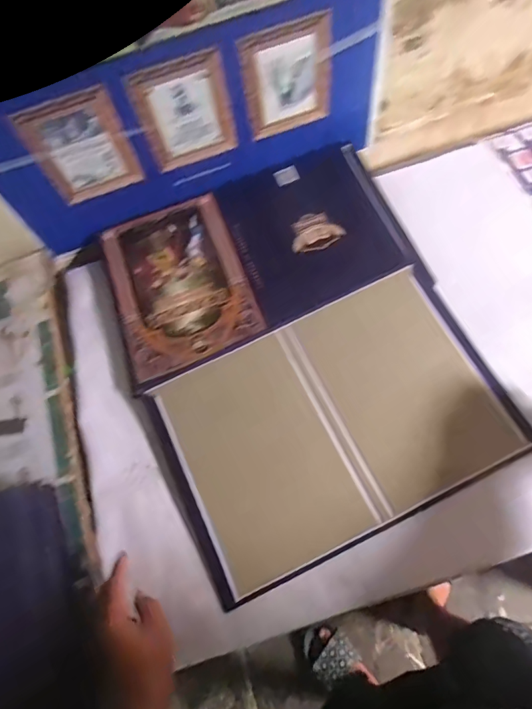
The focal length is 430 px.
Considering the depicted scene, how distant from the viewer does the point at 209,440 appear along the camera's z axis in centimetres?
61.7

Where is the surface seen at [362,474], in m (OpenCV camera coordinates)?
(0.122, 0.151, 0.535)

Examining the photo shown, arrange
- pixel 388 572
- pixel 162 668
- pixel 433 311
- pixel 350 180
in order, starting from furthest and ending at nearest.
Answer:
pixel 350 180, pixel 433 311, pixel 388 572, pixel 162 668

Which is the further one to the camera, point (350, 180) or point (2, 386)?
point (350, 180)

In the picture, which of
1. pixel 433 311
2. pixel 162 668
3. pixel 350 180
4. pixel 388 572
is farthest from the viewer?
pixel 350 180

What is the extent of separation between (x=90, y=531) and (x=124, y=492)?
0.200 ft

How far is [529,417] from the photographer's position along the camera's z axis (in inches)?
21.19

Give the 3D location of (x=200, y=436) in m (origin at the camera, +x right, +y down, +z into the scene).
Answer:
(-0.093, 0.118, 0.612)

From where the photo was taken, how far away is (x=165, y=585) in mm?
510

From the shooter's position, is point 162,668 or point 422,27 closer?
point 162,668

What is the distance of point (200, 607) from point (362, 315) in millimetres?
437

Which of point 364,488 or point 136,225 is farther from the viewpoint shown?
point 136,225

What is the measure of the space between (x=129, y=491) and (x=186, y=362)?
18.8 cm

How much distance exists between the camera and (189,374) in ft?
1.996

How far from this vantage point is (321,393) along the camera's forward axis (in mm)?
573

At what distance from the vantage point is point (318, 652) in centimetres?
107.1

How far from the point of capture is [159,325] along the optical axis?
2.080ft

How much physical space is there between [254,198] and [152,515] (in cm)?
51.2

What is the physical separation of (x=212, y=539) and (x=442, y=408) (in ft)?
1.122

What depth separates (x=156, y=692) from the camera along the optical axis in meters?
0.375

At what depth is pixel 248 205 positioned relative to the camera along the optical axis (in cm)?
72.1

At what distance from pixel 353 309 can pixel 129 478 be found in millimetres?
394

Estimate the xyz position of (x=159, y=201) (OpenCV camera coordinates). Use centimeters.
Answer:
(-17.9, -25.7, 72.3)
